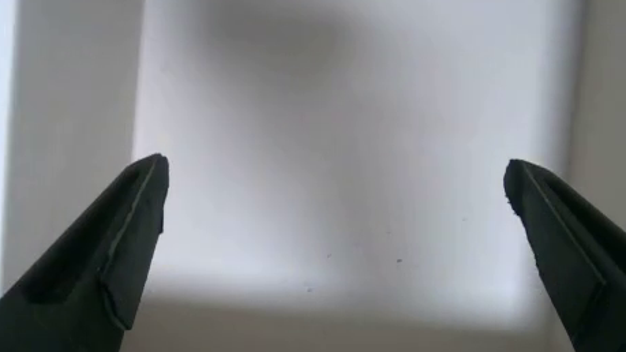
- What depth would a depth sensor at the camera report for point (363,101)?
- 310 millimetres
- Range to point (205,6)?
- 311 millimetres
- How far are point (363,101) and point (212,111) from each other?
- 106 millimetres
- From this vantage point, how far off is point (81,34)?
- 238 millimetres
